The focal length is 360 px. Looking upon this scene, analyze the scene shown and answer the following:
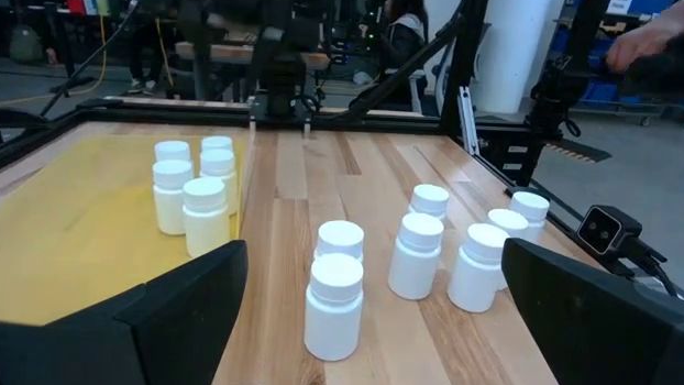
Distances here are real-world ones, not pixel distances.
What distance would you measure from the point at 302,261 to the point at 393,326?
111mm

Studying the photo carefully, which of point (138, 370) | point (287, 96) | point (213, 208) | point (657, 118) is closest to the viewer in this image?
point (138, 370)

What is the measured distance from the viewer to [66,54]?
12.378 ft

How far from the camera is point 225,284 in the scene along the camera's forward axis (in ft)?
0.300

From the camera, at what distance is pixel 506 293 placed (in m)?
0.336

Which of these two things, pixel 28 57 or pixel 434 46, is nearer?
pixel 434 46

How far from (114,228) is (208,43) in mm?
219

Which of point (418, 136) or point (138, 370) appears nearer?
point (138, 370)

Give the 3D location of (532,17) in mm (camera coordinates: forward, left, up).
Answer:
(3427, -1866, 1716)

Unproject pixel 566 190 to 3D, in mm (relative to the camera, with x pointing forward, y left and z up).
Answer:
(2420, -1553, 12)

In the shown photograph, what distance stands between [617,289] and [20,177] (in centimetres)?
62.1

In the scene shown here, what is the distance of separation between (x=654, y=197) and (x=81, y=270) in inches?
126.90

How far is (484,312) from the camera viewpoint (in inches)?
12.29

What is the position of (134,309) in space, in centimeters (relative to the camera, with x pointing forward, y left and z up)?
(6.5, 3.8, -2.1)

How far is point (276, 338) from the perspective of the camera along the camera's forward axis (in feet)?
0.887

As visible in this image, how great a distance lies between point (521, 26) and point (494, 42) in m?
0.277

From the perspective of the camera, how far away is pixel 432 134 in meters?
0.773

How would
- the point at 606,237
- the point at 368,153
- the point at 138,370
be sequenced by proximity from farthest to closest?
1. the point at 368,153
2. the point at 606,237
3. the point at 138,370

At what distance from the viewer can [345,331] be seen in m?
0.245

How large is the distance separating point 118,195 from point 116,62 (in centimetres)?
414.3

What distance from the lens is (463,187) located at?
545mm

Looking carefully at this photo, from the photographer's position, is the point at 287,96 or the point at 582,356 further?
the point at 287,96

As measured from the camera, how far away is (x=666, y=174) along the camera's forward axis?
285.8 cm
